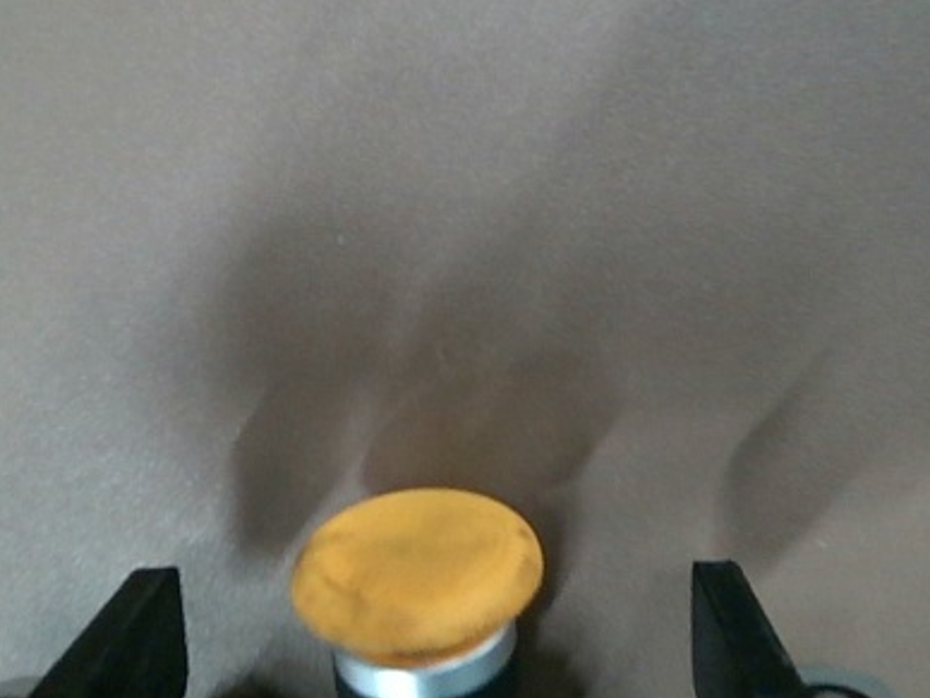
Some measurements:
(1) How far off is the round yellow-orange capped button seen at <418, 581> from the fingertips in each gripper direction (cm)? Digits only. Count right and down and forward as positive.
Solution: -0.1, -1.4, -2.7
